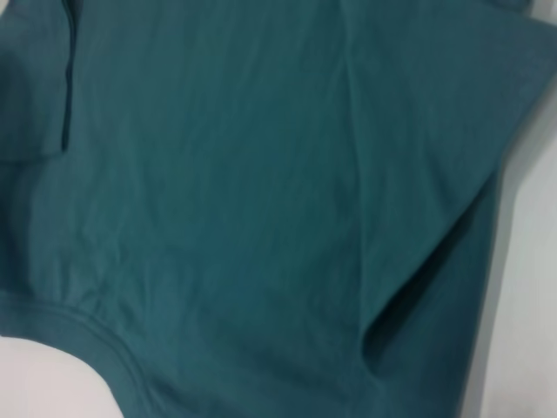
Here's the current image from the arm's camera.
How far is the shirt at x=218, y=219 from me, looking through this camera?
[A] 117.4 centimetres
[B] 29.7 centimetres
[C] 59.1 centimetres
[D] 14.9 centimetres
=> [B]
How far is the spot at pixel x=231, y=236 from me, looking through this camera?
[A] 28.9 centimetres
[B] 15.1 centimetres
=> [A]
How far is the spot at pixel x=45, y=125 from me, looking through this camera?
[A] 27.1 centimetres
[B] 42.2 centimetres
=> [B]
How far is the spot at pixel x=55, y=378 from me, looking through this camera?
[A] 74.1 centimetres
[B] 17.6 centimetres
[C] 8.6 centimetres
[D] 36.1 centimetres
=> [D]
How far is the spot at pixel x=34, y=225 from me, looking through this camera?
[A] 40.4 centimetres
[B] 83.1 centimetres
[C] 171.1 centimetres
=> [A]
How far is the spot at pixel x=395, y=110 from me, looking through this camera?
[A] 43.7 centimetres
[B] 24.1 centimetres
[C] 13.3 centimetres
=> [B]
